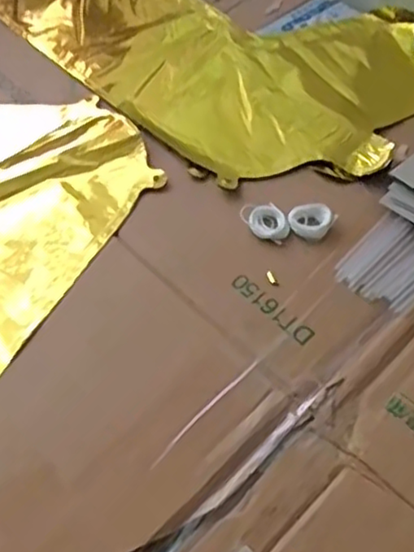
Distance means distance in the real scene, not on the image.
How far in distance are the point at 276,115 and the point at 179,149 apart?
3.30 inches

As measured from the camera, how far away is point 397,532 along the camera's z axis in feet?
1.13

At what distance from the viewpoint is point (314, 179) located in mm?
483

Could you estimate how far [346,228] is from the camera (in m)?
0.45

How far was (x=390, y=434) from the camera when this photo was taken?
370mm

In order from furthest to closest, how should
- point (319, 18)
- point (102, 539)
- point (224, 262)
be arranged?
point (319, 18) > point (224, 262) > point (102, 539)

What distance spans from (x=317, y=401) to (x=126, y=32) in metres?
0.39

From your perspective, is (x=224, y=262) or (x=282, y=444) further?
(x=224, y=262)

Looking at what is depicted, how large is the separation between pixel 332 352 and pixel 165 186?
0.17 metres

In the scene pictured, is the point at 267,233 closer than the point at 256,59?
Yes

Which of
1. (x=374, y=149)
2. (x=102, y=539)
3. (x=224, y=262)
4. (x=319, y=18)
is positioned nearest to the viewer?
(x=102, y=539)

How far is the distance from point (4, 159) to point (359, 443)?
32.5cm

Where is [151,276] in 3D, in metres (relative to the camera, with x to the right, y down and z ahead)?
(-0.037, 0.000, 0.433)

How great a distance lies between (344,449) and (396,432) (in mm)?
31

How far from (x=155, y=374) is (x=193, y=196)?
143 mm

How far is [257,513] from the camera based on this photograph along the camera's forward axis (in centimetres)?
34.9

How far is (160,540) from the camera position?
0.34 m

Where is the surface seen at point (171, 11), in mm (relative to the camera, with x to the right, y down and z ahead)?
(-34, -248, 604)

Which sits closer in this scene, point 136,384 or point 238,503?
point 238,503

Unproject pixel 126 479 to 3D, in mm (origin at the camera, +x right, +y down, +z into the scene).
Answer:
(-45, 113, 364)

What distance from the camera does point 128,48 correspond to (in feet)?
1.91

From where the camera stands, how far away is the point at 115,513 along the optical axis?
0.35m

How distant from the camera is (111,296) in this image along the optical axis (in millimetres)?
425
